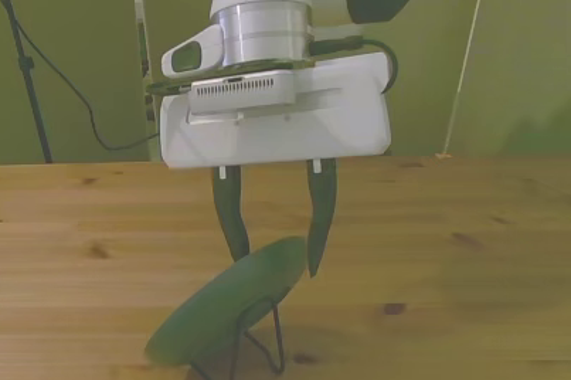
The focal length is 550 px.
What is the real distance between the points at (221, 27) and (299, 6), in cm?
6.4
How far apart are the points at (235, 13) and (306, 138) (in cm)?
11.4
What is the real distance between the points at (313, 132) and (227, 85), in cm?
8.6
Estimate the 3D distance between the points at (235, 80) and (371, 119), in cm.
11.5
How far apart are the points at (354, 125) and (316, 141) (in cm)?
3.2
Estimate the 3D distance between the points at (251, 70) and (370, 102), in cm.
9.8
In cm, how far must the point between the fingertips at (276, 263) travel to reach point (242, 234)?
4.2
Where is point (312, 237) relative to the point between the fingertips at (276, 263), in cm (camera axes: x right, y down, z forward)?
2.6, -2.4, -2.7
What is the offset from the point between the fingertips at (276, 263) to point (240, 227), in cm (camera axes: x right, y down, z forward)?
-3.2, -3.0, 1.4
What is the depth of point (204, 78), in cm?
46.7
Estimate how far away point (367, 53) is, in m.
0.432
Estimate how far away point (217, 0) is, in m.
0.448
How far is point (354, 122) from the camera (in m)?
0.427
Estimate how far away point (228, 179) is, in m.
0.484
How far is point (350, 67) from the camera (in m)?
0.425
